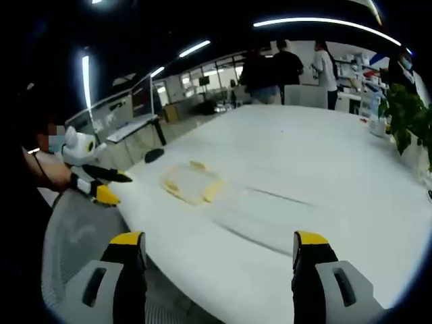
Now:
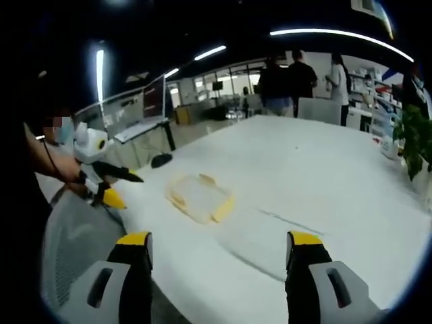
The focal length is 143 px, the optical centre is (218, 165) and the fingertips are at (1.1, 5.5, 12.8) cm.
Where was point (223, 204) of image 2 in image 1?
[214, 186]
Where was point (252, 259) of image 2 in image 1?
[247, 233]
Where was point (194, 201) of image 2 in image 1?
[186, 186]
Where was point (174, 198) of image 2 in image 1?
[168, 185]
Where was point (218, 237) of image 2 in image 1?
[211, 215]
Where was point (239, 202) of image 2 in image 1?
[230, 183]
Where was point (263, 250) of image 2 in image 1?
[256, 223]
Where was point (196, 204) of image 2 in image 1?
[188, 188]
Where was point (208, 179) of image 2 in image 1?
[198, 165]
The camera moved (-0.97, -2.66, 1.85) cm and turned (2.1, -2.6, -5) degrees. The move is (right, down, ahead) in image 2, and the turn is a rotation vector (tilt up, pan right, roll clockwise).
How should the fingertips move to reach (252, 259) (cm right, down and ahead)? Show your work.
Same point in image 1: (247, 233)
Lens distortion: too large to triangulate
Estimated depth ≈ 18.8 cm
Right of the camera ≈ 5.5 cm
Down from the camera ≈ 15.0 cm
From the fingertips = (right, down, depth) − fingertips = (5.5, 15.0, 18.8) − (1.1, 5.5, 12.8) = (4.4, 9.5, 6.0) cm
Would closing now pinch that exact spot? no
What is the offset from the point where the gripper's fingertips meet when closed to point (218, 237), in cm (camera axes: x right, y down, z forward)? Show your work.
Same point in image 1: (211, 215)
Lens distortion: too large to triangulate
Estimated depth ≈ 23.8 cm
Right of the camera ≈ 0.0 cm
Down from the camera ≈ 13.1 cm
From the fingertips = (right, down, depth) − fingertips = (0.0, 13.1, 23.8) − (1.1, 5.5, 12.8) = (-1.1, 7.6, 11.0) cm
Would closing now pinch that exact spot? no
